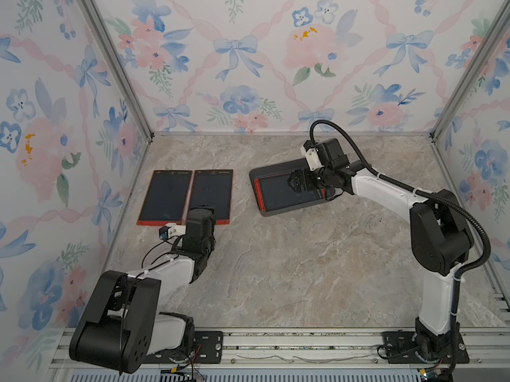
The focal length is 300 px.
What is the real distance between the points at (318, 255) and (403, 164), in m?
0.500
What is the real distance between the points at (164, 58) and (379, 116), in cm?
83.3
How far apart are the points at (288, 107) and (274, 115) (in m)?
0.067
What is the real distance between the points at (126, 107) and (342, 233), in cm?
88.6
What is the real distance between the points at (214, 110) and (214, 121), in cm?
5.5
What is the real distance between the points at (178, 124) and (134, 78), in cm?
24.0
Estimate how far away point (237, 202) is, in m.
1.030
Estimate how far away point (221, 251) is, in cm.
92.2
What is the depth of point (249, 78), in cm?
106.6
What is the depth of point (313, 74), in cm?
106.1
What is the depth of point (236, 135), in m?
1.242
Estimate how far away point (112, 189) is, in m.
1.002
